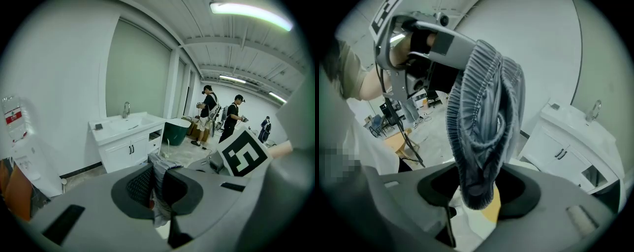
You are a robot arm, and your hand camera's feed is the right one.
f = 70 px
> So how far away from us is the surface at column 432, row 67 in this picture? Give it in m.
0.081 m
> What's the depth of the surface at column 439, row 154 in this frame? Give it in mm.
1135 mm
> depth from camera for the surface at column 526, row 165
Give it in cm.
67.5 cm
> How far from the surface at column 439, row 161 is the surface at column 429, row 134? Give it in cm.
81.6 cm
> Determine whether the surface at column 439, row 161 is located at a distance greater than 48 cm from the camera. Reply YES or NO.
YES
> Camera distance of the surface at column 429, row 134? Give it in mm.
1564 mm
